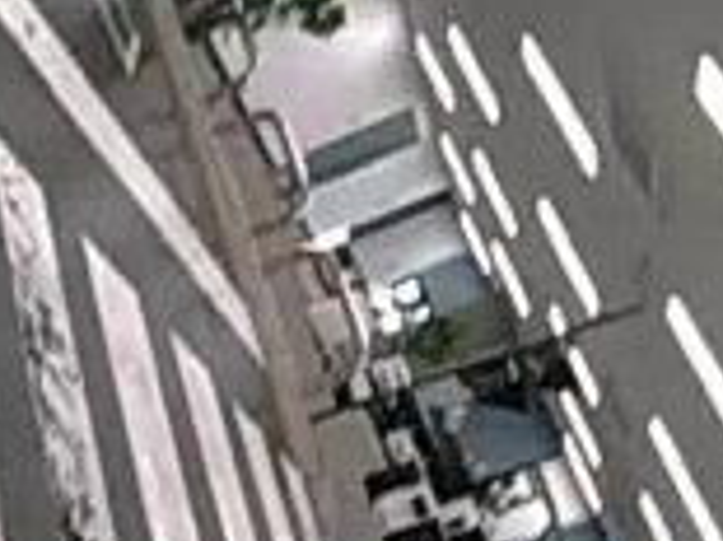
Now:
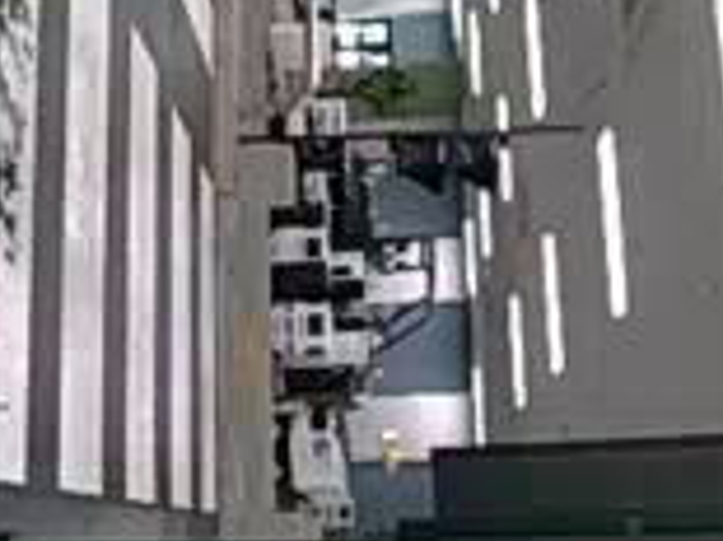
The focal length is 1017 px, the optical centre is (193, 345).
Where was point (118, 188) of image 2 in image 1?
[201, 493]
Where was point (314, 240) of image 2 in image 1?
[418, 498]
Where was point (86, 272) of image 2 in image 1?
out of view
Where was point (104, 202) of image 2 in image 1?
[190, 510]
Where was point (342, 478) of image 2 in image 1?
out of view
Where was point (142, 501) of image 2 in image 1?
out of view
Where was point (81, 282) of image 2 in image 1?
out of view
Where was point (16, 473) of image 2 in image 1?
out of view
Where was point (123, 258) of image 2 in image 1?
out of view
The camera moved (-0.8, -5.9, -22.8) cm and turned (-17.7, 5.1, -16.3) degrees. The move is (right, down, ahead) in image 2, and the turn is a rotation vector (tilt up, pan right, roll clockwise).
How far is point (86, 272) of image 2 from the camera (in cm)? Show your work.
Same point in image 1: out of view, so can't triangulate
Estimated depth: about 388.4 cm
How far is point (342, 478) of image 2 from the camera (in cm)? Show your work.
Same point in image 1: out of view, so can't triangulate
Estimated depth: about 964.4 cm
